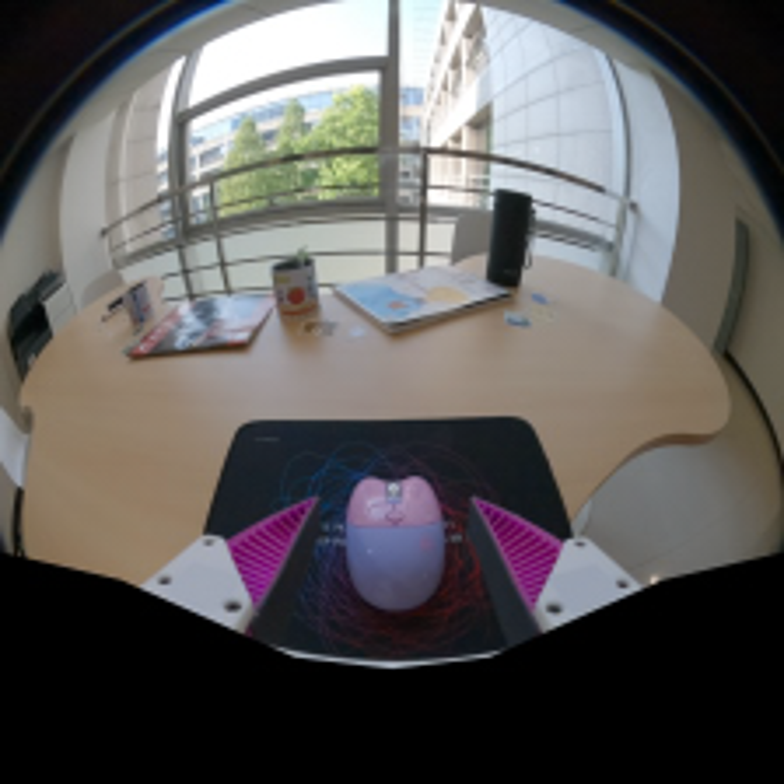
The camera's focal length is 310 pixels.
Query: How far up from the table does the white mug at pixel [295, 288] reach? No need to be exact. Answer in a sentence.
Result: It stands 86 millimeters high.
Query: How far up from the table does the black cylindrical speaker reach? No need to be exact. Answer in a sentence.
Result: It's 197 millimeters tall.
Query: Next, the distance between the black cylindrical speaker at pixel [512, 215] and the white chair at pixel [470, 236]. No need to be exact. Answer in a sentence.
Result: It comes to 760 millimeters.
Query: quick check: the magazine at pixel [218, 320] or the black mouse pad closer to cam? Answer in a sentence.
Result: I'd say the black mouse pad.
